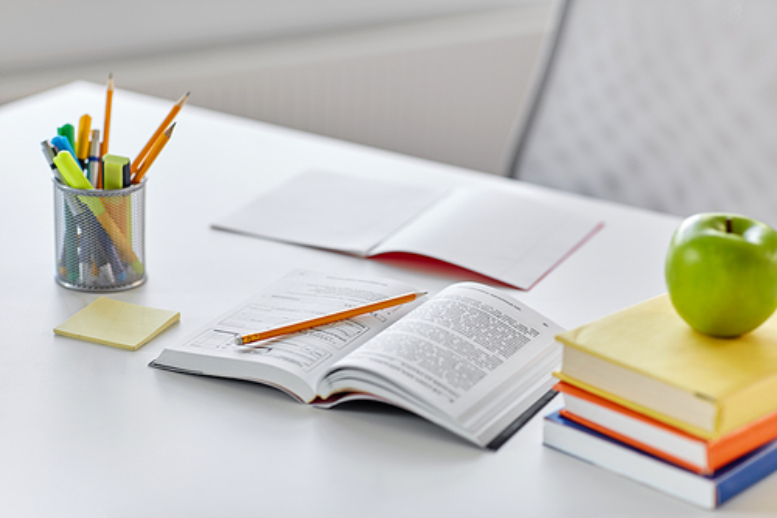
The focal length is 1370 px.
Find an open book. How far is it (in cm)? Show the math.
Position in the image: (390, 352)
Edges: (167, 349), (555, 367)
Apparent size = sqrt((555 - 167)^2 + (367 - 349)^2) = 388 px
Physical size ≈ 31.4 cm
Depth = focal length * physical size / apparent size = 1370 * 31.4 / 388 = 110.9 cm
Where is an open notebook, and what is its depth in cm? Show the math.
Position in the image: (418, 224)
Edges: (219, 221), (592, 234)
Apparent size = sqrt((592 - 219)^2 + (234 - 221)^2) = 373 px
Physical size ≈ 39.7 cm
Depth = focal length * physical size / apparent size = 1370 * 39.7 / 373 = 145.8 cm
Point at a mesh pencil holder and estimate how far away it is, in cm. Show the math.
Position in the image: (100, 237)
Edges: (98, 190), (103, 290)
Apparent size = sqrt((103 - 98)^2 + (290 - 190)^2) = 100 px
Physical size ≈ 9.0 cm
Depth = focal length * physical size / apparent size = 1370 * 9.0 / 100 = 123.3 cm
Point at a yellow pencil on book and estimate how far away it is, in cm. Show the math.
Position in the image: (328, 318)
Edges: (235, 343), (425, 293)
Apparent size = sqrt((425 - 235)^2 + (343 - 293)^2) = 196 px
Physical size ≈ 16.6 cm
Depth = focal length * physical size / apparent size = 1370 * 16.6 / 196 = 116.0 cm
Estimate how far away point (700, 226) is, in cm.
103.2
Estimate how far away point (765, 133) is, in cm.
173.4
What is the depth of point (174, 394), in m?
1.098
